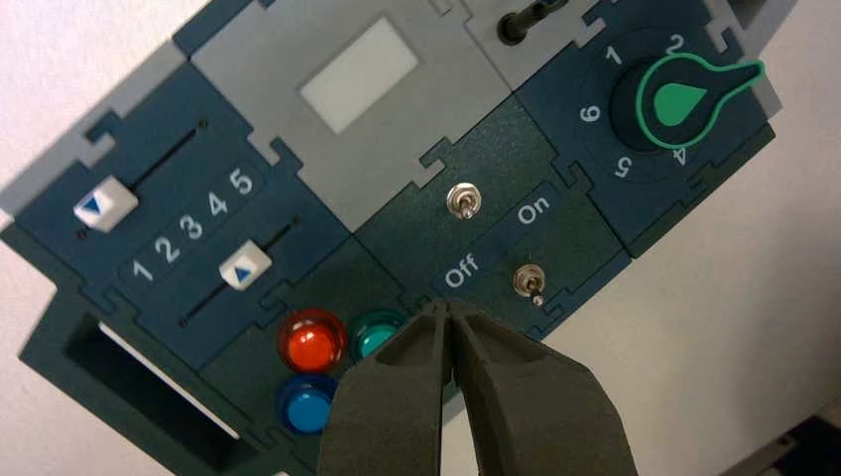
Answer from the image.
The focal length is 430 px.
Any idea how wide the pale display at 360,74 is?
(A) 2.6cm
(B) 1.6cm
A
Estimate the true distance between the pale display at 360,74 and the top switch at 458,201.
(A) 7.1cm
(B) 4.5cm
A
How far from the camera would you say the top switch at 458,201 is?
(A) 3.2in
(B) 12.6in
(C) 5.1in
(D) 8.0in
D
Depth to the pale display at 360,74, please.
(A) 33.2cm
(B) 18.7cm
B
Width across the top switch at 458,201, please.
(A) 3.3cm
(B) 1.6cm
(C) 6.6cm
B
